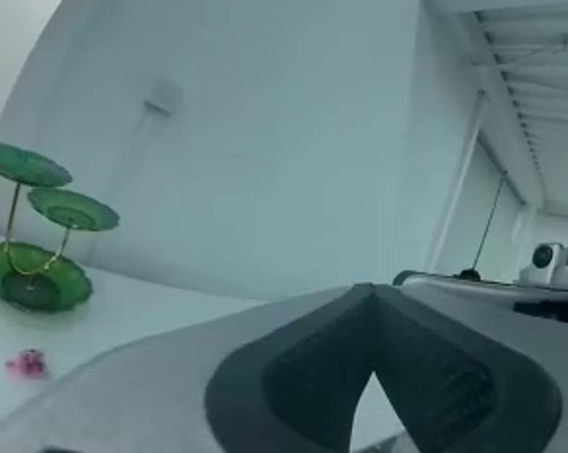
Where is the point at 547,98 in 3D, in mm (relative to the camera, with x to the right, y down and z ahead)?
(2187, -974, 1645)

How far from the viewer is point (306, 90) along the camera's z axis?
40.28 inches

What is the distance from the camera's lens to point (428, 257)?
2040 mm

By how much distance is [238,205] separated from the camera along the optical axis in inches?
41.73

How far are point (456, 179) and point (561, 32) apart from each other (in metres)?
1.293

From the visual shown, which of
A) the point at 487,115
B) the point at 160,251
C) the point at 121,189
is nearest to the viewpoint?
the point at 121,189

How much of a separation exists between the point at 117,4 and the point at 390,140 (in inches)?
50.04

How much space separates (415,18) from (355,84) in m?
0.600

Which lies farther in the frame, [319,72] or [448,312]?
[319,72]

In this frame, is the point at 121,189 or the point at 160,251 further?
the point at 160,251

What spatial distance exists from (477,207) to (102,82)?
3.363 metres

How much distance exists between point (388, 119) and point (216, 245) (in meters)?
0.973

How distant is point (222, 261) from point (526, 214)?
5222 mm

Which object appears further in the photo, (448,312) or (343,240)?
(343,240)

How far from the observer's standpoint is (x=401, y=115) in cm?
136.0

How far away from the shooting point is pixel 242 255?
1144mm

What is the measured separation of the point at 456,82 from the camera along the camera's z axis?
1566mm

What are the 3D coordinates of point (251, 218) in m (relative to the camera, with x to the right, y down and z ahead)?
(-0.117, -0.027, 1.109)

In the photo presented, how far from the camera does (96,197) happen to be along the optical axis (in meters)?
0.812

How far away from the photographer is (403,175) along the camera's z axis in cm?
154.2

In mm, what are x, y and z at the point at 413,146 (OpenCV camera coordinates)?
(727, -436, 1512)

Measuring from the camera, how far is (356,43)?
3.445 feet

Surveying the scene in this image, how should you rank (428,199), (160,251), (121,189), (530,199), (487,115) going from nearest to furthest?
(121,189) → (160,251) → (428,199) → (487,115) → (530,199)
